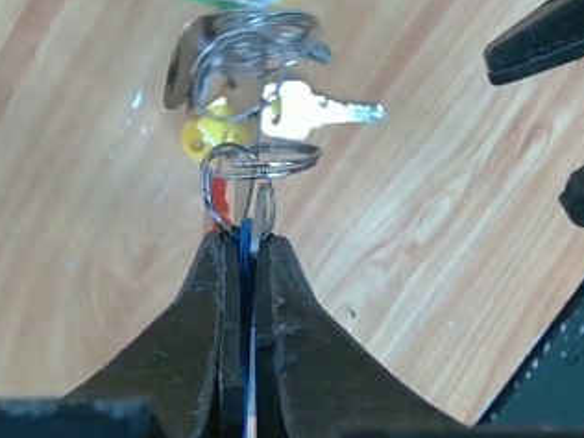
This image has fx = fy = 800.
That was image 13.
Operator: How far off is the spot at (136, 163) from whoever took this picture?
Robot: approximately 14 inches
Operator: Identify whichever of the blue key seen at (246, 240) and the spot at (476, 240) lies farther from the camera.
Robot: the spot at (476, 240)
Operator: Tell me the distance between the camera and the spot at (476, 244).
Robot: approximately 14 inches
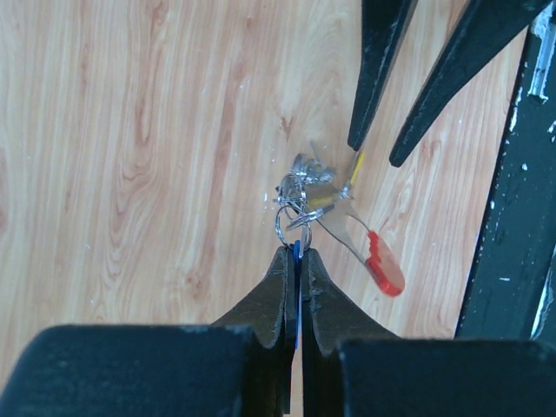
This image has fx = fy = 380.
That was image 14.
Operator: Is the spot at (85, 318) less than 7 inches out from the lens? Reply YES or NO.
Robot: NO
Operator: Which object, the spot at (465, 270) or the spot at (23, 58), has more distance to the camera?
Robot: the spot at (23, 58)
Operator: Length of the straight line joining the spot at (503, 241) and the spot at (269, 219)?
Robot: approximately 9 inches
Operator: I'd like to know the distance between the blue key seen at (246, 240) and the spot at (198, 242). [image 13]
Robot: approximately 9 inches
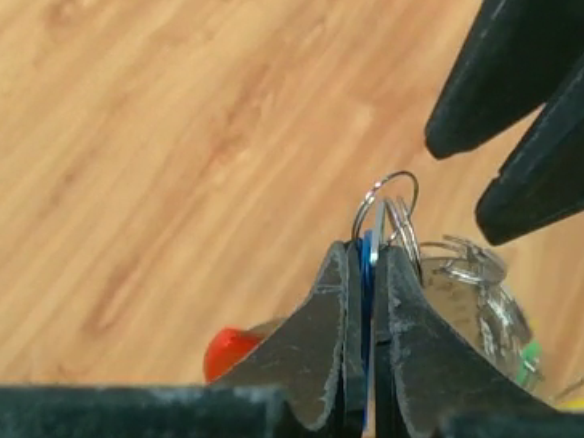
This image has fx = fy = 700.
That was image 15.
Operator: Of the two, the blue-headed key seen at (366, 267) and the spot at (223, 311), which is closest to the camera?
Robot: the blue-headed key seen at (366, 267)
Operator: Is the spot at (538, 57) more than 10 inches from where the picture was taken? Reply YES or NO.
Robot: NO
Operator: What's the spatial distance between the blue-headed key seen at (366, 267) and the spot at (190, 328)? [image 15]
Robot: approximately 11 inches
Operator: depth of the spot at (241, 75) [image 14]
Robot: approximately 15 inches
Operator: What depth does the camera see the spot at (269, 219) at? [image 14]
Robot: approximately 15 inches
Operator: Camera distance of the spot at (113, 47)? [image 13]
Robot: approximately 13 inches
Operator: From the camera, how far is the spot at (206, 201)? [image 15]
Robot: approximately 17 inches
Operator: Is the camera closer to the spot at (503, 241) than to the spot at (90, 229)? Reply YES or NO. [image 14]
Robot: YES
